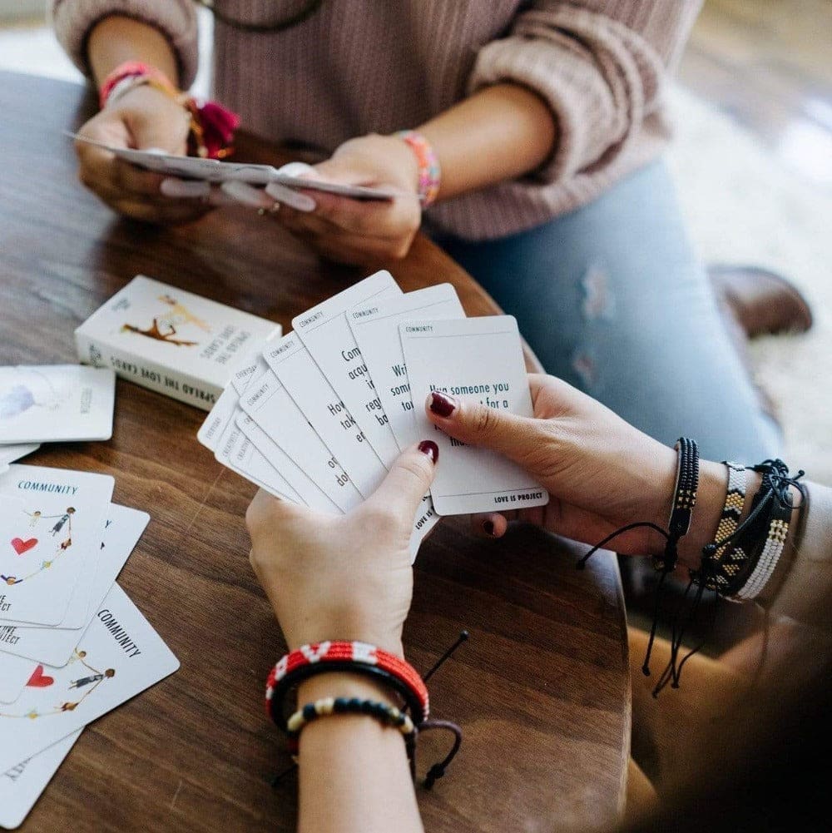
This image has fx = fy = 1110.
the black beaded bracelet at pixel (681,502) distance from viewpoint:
21.0 in
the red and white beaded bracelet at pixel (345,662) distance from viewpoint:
17.5 in
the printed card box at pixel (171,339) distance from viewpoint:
22.9 in
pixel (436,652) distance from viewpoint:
19.4 in
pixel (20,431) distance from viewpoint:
21.2 in
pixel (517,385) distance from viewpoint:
21.6 in
